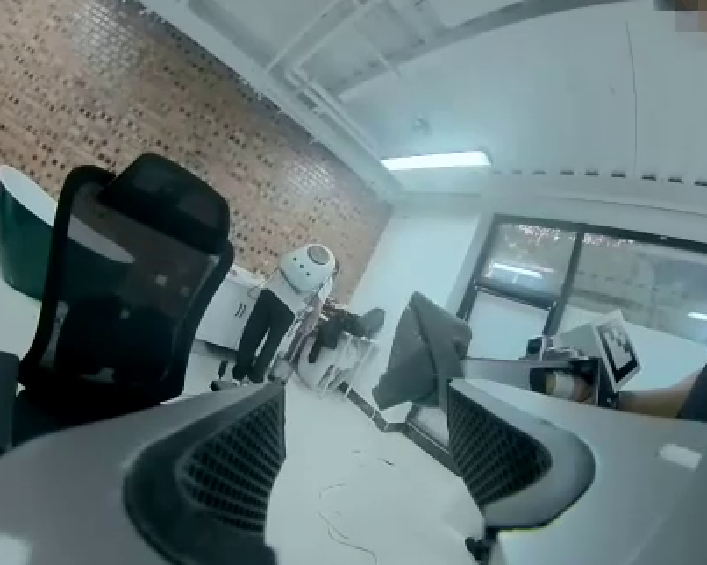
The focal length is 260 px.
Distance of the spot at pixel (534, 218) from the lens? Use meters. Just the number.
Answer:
2.56
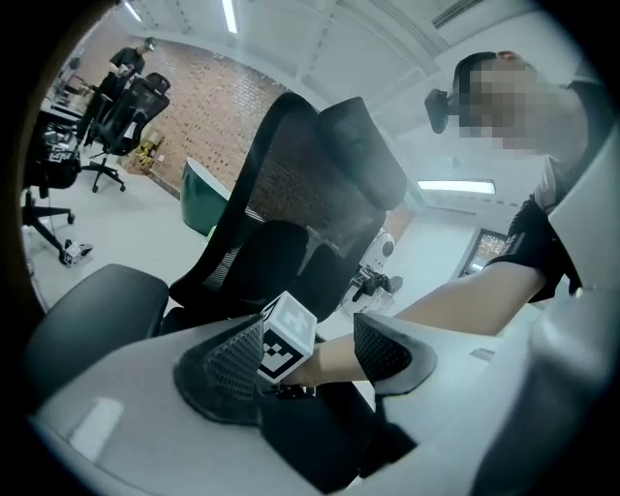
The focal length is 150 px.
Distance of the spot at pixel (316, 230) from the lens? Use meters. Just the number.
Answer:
0.38
